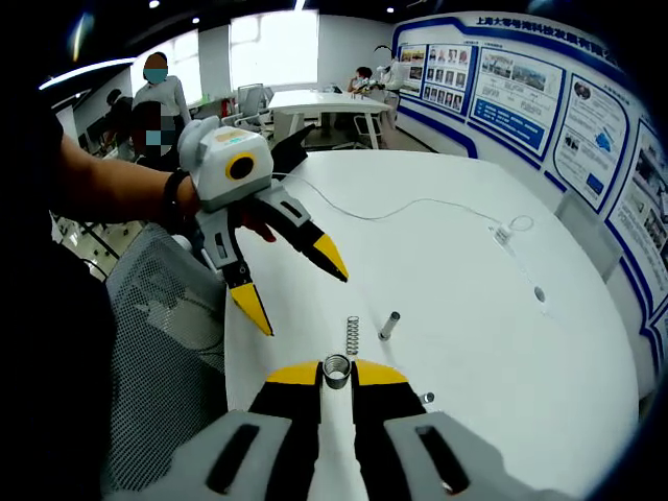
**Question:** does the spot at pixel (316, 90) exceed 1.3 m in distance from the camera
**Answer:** yes

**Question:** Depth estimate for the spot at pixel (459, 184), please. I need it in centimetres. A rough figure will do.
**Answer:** 61 cm

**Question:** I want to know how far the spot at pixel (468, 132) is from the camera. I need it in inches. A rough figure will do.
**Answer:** 82 in

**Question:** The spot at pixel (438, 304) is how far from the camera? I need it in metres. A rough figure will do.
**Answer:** 0.31 m

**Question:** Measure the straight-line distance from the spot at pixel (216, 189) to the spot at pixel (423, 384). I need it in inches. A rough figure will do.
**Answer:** 12 in

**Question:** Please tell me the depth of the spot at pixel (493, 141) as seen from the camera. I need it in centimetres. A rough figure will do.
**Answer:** 176 cm

